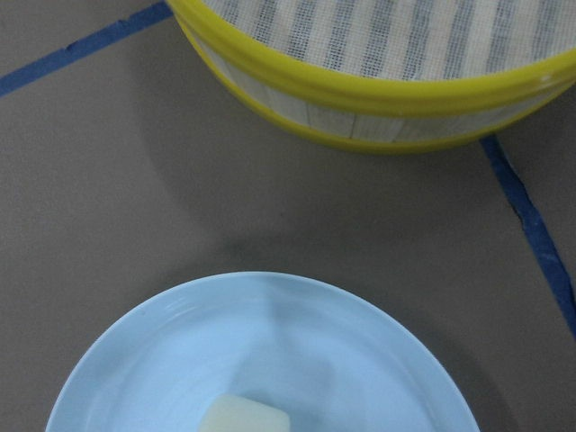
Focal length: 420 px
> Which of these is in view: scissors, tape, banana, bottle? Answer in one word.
Tape
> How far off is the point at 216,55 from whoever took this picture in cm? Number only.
14.9
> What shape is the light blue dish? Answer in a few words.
Round, like a disc
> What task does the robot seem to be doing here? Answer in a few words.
Moving a pale object to or from a plate
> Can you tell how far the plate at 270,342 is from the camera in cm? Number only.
18.5
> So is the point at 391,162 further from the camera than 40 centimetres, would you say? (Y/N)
N
